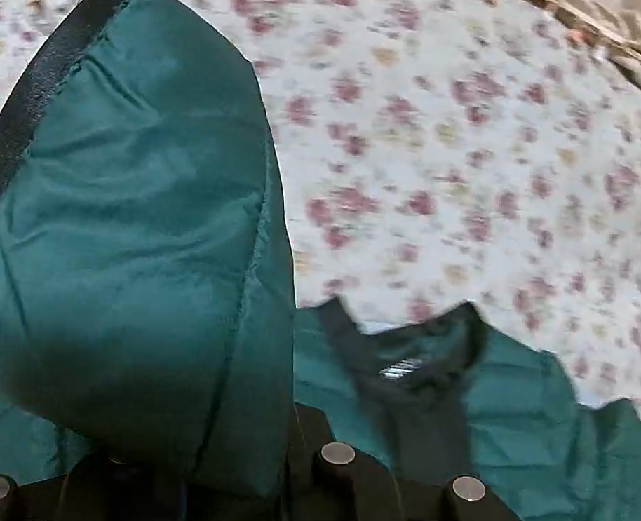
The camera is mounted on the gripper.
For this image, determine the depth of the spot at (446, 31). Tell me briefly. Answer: It's roughly 43.5 centimetres from the lens.
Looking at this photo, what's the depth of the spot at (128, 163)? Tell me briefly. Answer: I'd estimate 7.3 centimetres.
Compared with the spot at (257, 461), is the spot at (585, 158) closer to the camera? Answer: no
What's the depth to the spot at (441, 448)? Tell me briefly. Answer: The spot at (441, 448) sits about 32.7 centimetres away.
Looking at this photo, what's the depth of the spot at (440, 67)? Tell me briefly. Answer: Around 43.9 centimetres.
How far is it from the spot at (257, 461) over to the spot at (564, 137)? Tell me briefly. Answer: Looks like 54.6 centimetres.
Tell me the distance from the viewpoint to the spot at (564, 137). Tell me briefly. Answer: Somewhere near 46.8 centimetres.
